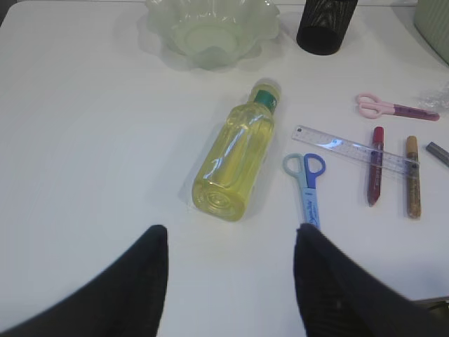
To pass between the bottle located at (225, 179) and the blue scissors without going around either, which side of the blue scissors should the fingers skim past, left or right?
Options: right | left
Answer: left
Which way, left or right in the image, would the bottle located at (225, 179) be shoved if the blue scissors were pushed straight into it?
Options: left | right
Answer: left
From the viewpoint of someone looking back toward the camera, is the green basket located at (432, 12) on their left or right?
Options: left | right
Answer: left
